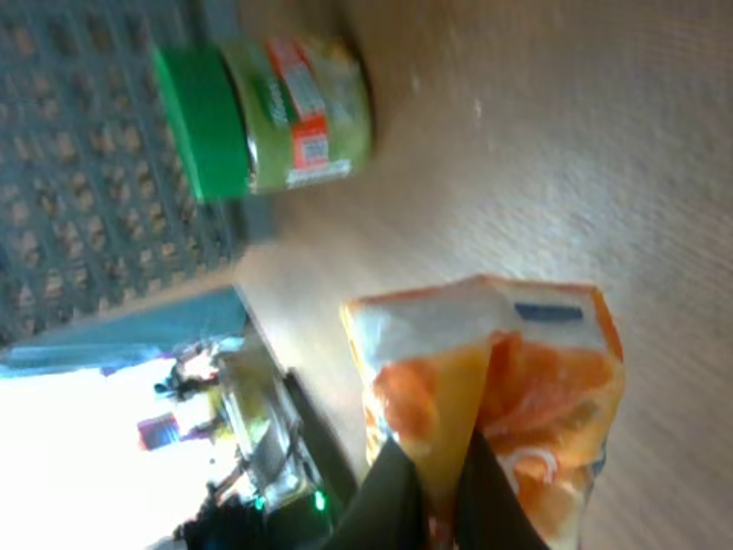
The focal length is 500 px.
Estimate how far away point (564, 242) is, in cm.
15.5
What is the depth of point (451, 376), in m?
0.080
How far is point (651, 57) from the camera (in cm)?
11.4
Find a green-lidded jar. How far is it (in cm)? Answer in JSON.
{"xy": [264, 100], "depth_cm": 20.8}
